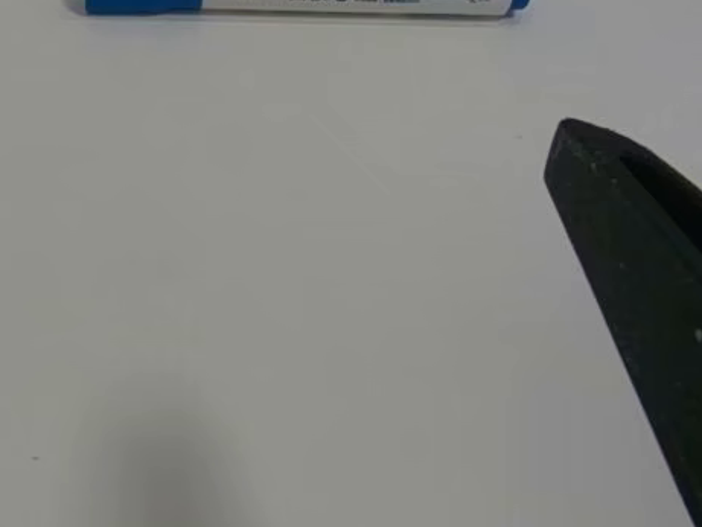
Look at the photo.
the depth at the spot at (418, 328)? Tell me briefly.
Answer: Around 238 millimetres.
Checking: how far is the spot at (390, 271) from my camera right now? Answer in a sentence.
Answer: It's 249 millimetres away.
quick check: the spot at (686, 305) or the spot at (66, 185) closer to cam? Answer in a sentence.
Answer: The spot at (686, 305) sits closer.
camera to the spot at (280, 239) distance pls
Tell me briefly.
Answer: Approximately 250 millimetres.
